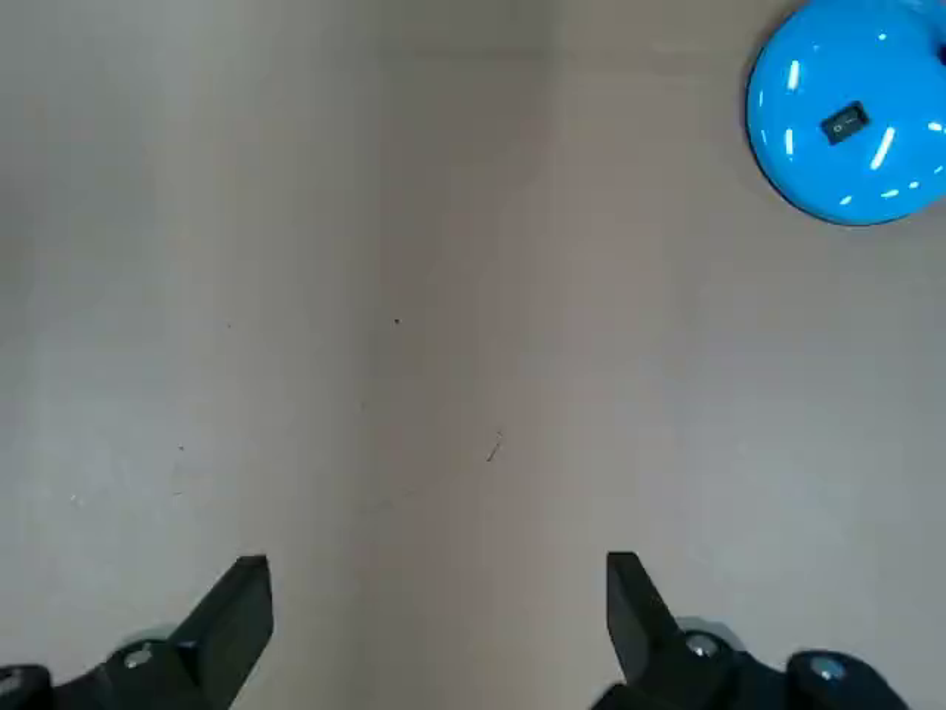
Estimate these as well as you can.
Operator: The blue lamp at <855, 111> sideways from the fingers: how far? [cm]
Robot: Right 21.4 cm
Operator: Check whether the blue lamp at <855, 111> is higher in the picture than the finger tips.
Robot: Yes
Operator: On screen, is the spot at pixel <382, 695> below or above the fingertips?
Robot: Below
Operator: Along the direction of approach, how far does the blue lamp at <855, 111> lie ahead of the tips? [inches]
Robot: 6.8 in
